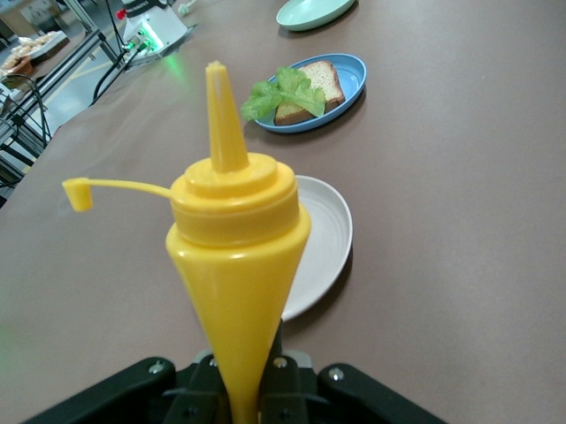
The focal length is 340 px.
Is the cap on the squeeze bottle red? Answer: No, the cap on the squeeze bottle is yellow.
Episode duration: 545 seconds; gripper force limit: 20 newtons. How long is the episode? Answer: The episode is 545 seconds long.
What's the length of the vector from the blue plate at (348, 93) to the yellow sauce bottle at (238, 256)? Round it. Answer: 49 centimetres.
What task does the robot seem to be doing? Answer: It seems to be making a sandwich, with a sauce bottle held in the gripper.
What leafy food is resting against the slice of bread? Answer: Lettuce
